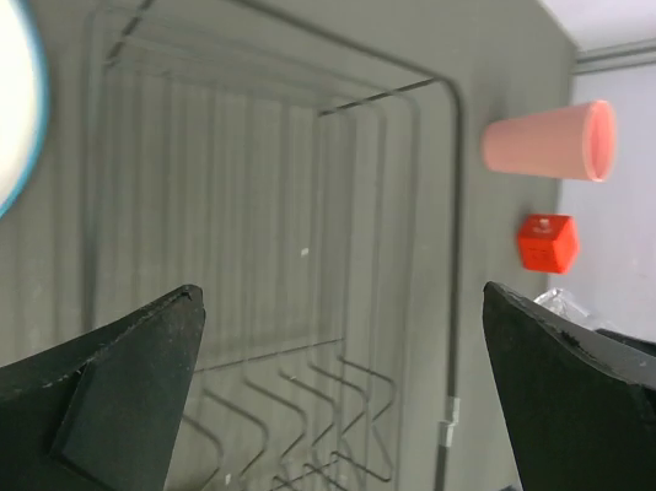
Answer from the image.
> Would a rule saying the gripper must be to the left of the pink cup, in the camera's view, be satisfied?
Yes
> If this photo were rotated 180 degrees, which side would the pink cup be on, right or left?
Left
